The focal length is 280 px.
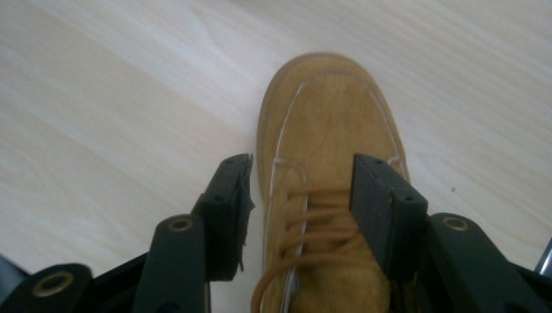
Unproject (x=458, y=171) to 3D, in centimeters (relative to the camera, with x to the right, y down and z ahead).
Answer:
(15.3, 1.3, 23.4)

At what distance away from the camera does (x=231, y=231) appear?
76 mm

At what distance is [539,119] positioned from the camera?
0.24 metres

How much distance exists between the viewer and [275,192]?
17.8 cm

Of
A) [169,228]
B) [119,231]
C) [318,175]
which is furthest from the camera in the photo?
[119,231]

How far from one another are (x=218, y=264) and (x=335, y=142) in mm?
127

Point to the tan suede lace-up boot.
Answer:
[328,196]

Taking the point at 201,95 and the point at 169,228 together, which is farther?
the point at 201,95

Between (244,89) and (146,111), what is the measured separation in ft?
0.27

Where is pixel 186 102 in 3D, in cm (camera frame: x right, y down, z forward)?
(-7.4, -4.5, 23.6)

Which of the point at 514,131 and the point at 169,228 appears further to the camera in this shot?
the point at 514,131

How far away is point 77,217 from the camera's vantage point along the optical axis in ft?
0.75

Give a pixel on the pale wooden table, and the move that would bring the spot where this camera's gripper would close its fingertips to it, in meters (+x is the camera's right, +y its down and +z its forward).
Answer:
[119, 98], offset (-0.140, -0.055, 0.124)

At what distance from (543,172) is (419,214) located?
0.25 meters

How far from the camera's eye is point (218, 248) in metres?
0.08

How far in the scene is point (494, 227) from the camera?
0.761 feet

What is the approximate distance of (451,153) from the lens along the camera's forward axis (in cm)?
23.5

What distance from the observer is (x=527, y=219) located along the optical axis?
23.2cm

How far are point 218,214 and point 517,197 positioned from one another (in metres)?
0.27
